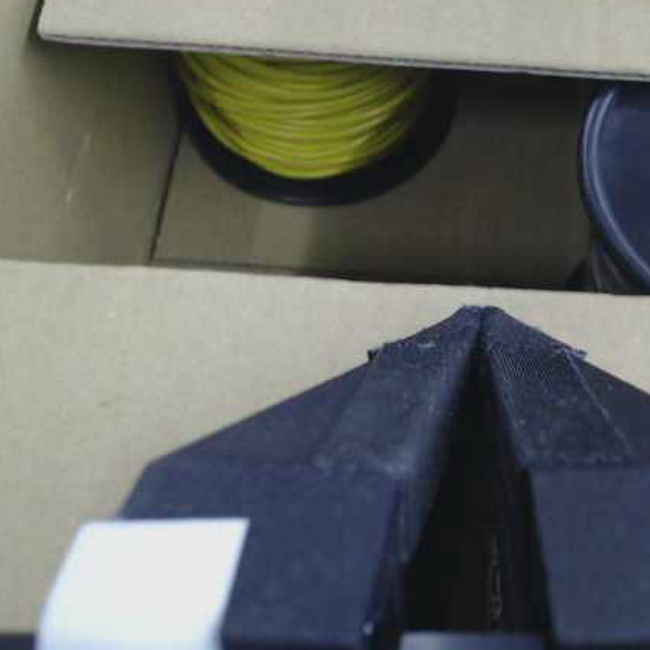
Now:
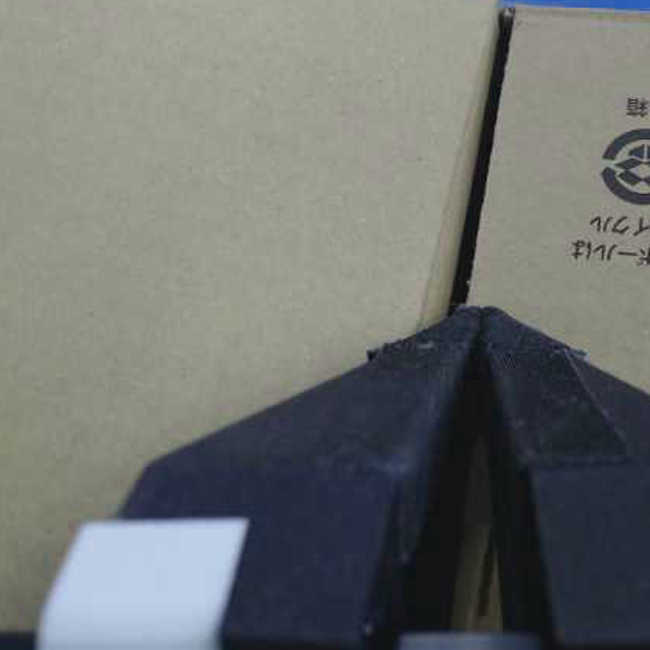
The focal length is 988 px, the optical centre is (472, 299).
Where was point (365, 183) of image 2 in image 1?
out of view
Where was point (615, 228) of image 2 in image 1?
out of view
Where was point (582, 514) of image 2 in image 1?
on the gripper
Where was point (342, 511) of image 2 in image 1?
on the gripper
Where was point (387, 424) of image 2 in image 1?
on the gripper
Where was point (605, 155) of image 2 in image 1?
out of view
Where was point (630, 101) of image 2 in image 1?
out of view
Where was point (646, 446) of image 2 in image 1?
on the gripper
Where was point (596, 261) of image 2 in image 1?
out of view
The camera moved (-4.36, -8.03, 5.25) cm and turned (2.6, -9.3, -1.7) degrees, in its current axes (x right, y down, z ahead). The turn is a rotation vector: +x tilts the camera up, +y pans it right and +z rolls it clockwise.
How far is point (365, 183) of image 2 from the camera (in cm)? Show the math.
Same point in image 1: out of view, so can't triangulate
Depth by eye ≈ 15.5 cm
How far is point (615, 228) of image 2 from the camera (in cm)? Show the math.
Same point in image 1: out of view, so can't triangulate
Depth by eye ≈ 15.7 cm
